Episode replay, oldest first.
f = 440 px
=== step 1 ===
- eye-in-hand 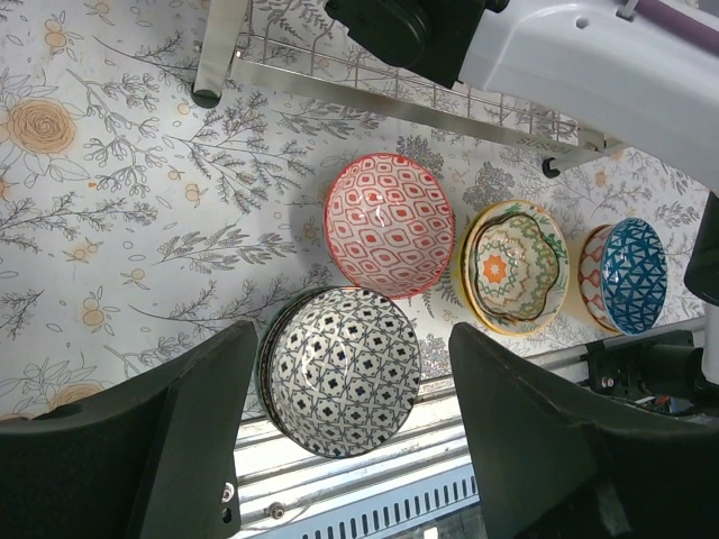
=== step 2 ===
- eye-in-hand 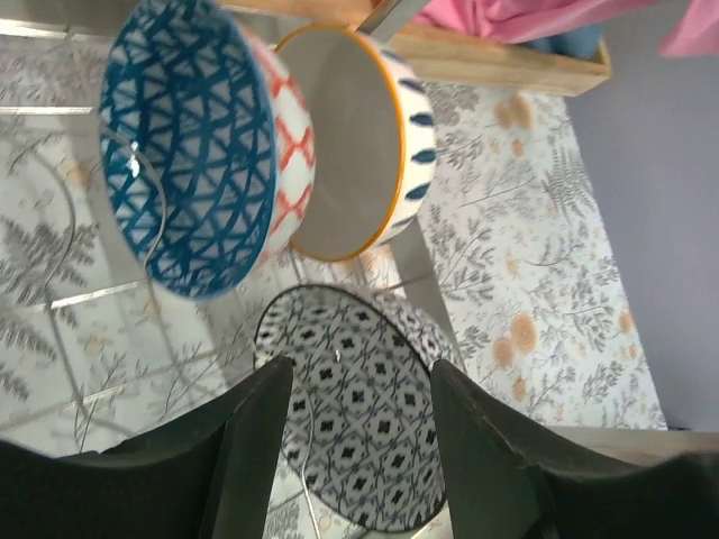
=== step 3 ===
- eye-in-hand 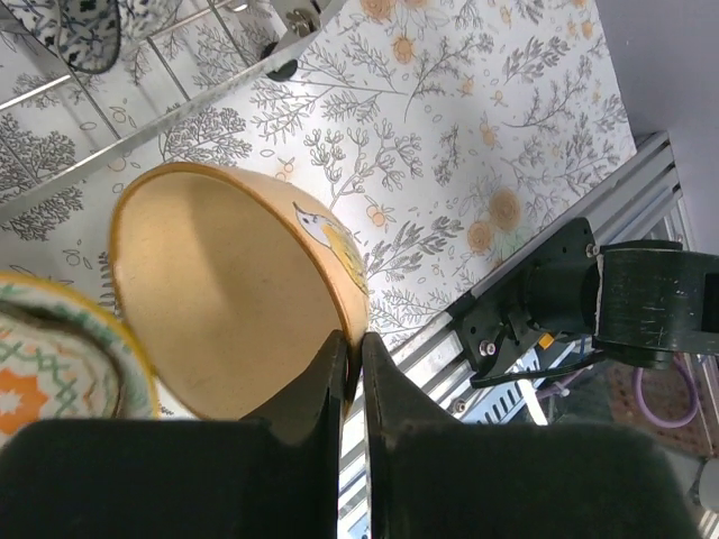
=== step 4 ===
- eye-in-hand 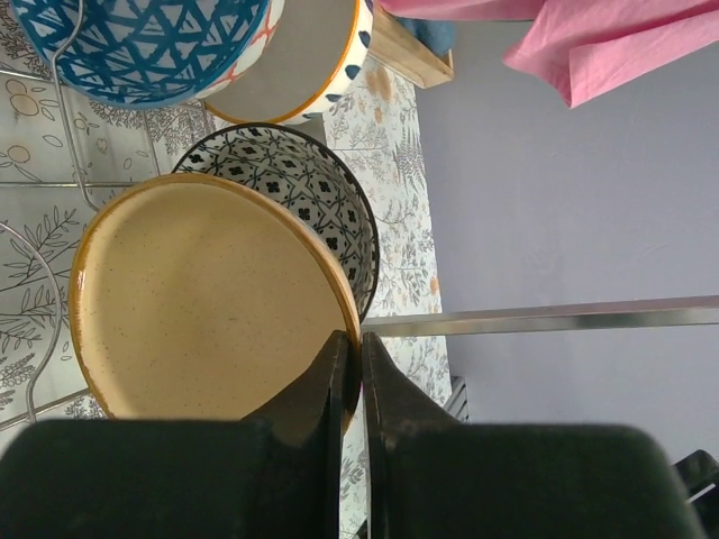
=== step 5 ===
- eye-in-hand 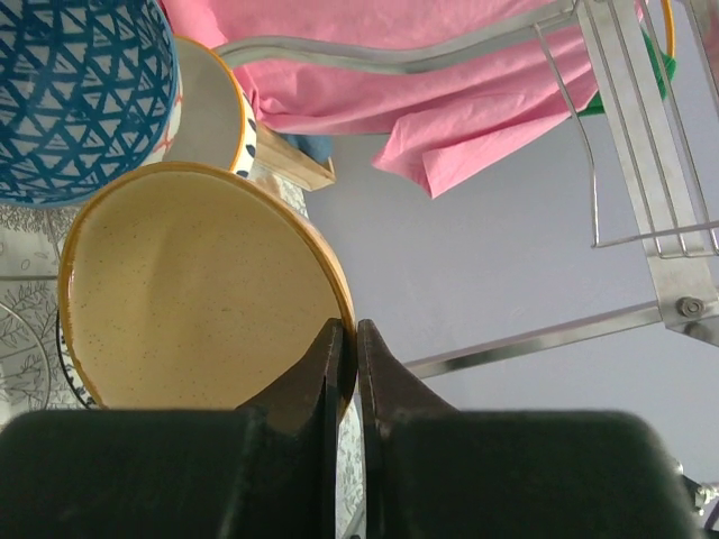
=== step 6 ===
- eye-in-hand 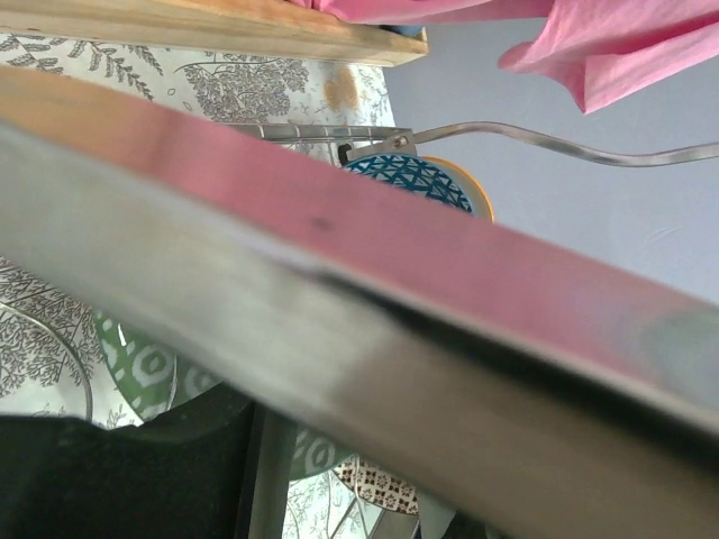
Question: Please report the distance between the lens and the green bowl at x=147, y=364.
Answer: around 17.2 cm

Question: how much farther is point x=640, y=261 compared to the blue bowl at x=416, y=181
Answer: around 32.1 cm

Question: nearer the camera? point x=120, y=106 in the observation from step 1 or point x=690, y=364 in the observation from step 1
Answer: point x=120, y=106 in the observation from step 1

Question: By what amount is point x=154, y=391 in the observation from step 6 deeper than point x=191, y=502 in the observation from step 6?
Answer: around 11.7 cm

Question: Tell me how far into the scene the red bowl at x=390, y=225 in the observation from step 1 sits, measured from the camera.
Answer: around 39.8 cm

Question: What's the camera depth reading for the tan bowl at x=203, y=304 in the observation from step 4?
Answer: around 16.7 cm

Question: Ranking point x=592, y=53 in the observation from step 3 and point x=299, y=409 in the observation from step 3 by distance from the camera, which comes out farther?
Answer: point x=592, y=53 in the observation from step 3

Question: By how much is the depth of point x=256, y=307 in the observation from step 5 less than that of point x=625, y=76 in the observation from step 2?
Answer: 40.8 cm

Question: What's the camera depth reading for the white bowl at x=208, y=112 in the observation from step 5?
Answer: around 25.9 cm

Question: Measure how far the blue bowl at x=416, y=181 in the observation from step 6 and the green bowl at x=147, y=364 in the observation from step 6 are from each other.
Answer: around 18.2 cm

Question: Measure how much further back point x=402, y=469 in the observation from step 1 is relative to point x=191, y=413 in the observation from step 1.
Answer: around 30.8 cm

